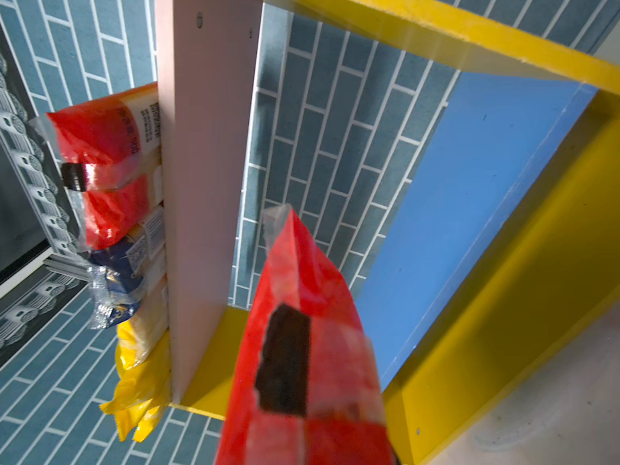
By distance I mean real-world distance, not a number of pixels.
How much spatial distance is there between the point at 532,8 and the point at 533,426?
0.46m

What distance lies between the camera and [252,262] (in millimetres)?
675

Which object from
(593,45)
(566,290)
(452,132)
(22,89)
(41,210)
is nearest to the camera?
(566,290)

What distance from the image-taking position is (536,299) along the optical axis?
304 millimetres

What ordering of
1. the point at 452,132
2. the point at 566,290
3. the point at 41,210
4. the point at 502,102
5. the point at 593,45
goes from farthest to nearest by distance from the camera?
the point at 41,210, the point at 593,45, the point at 452,132, the point at 566,290, the point at 502,102

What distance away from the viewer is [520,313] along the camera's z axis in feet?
1.05

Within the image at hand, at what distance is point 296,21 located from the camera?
15.51 inches

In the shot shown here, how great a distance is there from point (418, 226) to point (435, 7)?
0.23 metres

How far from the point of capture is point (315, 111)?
457mm

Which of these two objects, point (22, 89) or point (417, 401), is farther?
point (22, 89)

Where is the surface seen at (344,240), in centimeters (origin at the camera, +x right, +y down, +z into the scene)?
(7.7, 1.9, 59.9)

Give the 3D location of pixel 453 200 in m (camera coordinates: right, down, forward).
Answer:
(0.149, -0.031, 0.281)

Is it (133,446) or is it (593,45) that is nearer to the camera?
(593,45)

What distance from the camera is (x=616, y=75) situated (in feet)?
0.53

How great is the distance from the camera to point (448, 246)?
266 mm

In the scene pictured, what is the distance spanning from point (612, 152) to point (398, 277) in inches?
9.48

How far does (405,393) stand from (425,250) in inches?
13.23

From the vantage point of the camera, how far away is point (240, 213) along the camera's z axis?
597 millimetres

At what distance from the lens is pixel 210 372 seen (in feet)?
1.50

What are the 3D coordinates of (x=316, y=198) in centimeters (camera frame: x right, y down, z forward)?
(1.3, -6.3, 54.8)

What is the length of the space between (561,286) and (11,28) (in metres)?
0.83

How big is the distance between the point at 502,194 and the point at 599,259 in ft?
0.45

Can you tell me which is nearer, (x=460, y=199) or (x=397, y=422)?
(x=460, y=199)
